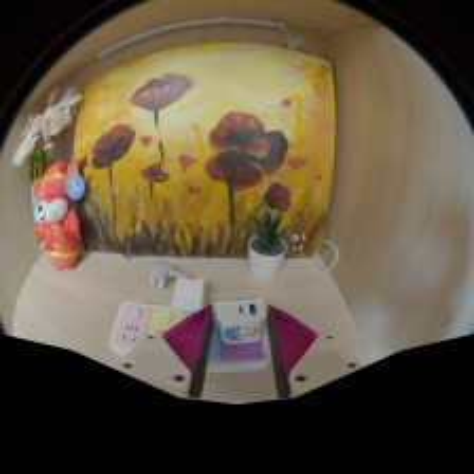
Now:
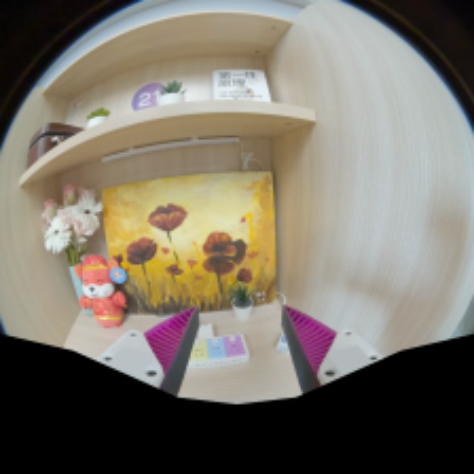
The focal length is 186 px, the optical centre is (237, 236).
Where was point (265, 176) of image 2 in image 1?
[322, 63]
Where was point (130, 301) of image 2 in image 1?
[88, 230]
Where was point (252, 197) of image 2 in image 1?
[303, 79]
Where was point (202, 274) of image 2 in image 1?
[201, 183]
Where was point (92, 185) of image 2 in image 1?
[80, 85]
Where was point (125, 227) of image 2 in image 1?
[99, 116]
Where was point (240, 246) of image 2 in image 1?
[276, 143]
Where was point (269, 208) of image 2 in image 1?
[328, 100]
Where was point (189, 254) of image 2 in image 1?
[184, 147]
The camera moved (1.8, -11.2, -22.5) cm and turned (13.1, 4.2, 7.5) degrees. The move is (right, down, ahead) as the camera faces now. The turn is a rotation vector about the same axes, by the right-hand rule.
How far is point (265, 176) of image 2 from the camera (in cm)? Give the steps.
Match in image 1: (322, 63)
Lens distortion: too large to triangulate
Depth ~ 48.5 cm
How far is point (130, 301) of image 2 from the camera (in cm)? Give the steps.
Match in image 1: (88, 230)
Lens distortion: too large to triangulate
Depth ~ 48.4 cm
